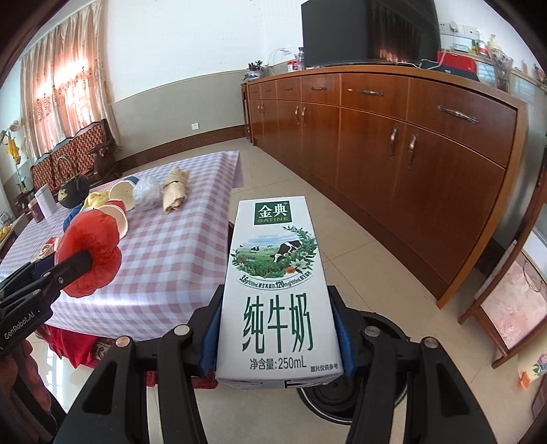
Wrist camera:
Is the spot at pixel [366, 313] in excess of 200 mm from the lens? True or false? True
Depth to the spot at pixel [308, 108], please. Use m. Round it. Around 1.06 m
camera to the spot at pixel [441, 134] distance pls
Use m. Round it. Around 0.43 m
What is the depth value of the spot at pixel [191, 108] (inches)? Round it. Around 85 in
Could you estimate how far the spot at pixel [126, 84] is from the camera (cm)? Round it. Around 158 cm
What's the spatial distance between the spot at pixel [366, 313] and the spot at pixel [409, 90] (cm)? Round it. Around 70 cm
